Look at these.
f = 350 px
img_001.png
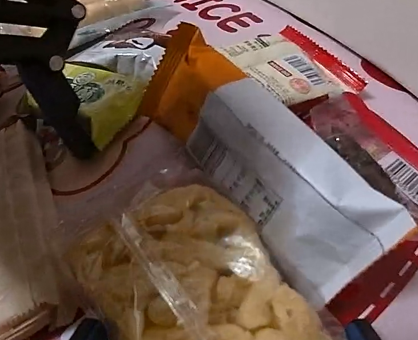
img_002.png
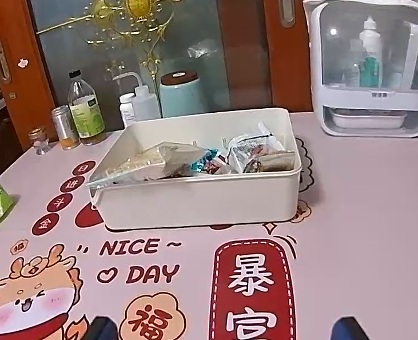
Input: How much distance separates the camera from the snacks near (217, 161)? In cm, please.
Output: Around 59.2 cm
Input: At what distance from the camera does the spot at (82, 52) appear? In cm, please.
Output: Around 87.2 cm
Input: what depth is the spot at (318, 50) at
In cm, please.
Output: Around 63.0 cm
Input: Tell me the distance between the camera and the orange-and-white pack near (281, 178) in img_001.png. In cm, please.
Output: Around 11.2 cm
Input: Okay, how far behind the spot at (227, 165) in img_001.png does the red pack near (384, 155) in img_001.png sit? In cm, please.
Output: Around 2.9 cm
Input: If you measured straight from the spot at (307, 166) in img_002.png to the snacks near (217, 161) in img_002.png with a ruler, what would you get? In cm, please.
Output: Around 16.4 cm
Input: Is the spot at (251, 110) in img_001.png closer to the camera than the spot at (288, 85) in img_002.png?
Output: Yep
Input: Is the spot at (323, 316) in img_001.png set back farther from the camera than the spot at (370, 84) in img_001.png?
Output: Nope
